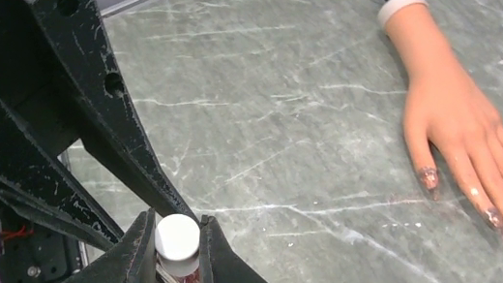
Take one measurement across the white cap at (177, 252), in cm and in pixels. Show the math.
Actual size ≈ 2.1 cm
Endpoints: (177, 214), (177, 275)
Size in pixels = 275 - 214 = 61 px
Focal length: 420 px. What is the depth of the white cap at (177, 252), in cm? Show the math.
Depth = focal length * actual size / size in pixels = 420 * 2.1 / 61 = 14.5 cm
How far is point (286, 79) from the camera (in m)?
0.486
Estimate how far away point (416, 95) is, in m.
0.414
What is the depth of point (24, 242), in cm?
46.2
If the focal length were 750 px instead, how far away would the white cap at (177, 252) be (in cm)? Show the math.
Depth = focal length * actual size / size in pixels = 750 * 2.1 / 61 = 25.8 cm
